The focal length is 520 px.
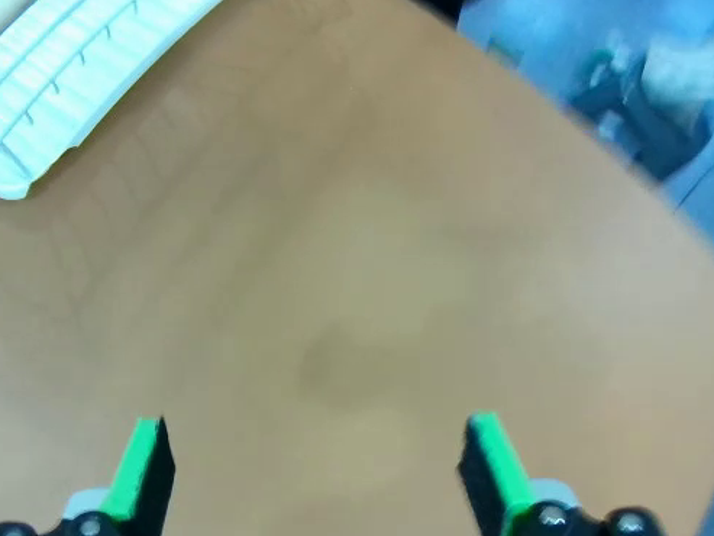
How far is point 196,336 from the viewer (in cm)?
30.7

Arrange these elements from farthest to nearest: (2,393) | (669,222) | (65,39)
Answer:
(669,222) → (65,39) → (2,393)

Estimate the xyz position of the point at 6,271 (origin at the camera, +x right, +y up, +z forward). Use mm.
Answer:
(-227, 1, 291)

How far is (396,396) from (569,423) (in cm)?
13.0

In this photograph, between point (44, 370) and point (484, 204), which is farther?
point (484, 204)

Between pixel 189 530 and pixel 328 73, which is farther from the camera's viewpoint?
pixel 328 73

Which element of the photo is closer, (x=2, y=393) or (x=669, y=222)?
(x=2, y=393)

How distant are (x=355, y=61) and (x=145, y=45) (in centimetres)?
14.9

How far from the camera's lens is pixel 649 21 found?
147.2 centimetres

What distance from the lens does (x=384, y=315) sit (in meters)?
0.330

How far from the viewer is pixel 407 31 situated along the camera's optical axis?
37.6 centimetres

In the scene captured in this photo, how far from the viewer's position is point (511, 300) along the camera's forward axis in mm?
348

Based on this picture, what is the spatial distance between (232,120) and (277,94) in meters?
0.036

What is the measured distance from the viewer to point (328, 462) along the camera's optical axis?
30.7 centimetres

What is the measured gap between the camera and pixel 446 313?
1.108ft

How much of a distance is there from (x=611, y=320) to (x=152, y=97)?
0.364m

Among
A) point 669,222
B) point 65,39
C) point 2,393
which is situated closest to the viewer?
point 2,393

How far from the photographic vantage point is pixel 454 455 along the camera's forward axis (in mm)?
321

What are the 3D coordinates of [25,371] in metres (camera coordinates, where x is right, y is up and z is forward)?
(-0.209, -0.063, 0.283)

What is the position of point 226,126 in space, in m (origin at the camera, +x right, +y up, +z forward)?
(-0.085, 0.095, 0.335)

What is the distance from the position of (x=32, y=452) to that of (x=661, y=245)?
1.597 feet

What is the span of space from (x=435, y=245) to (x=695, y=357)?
9.71 inches

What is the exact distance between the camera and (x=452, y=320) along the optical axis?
0.337 metres
